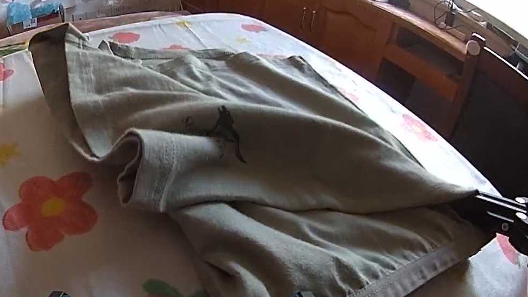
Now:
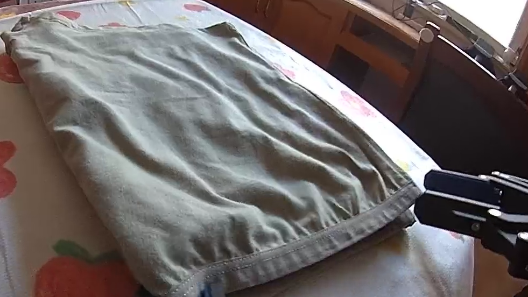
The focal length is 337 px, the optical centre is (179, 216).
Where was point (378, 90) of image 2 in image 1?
[425, 103]
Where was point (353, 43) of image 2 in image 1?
[399, 56]
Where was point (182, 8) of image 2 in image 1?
[241, 29]
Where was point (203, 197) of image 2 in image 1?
[291, 235]
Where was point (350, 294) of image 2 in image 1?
out of view
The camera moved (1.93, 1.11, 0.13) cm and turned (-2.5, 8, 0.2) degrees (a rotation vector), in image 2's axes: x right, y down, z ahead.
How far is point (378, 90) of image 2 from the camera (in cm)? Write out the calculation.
Same point in image 1: (425, 103)
Lens distortion: too large to triangulate
Depth ≈ 112.9 cm
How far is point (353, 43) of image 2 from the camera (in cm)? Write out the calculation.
Same point in image 1: (399, 56)
Lens distortion: too large to triangulate
Depth ≈ 98.3 cm
